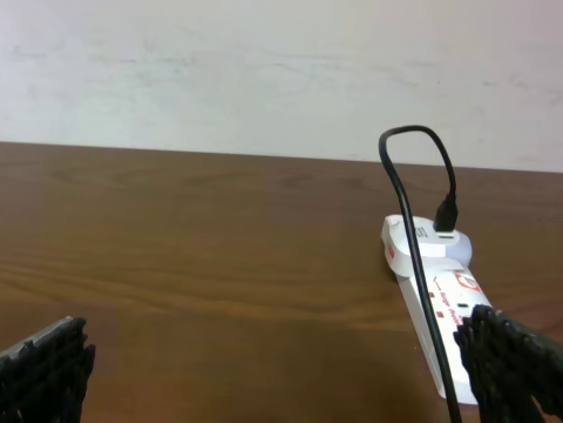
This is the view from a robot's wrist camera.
How far is the fingertip position from the socket at x=443, y=307 (meters)? Just the number. -> 0.255
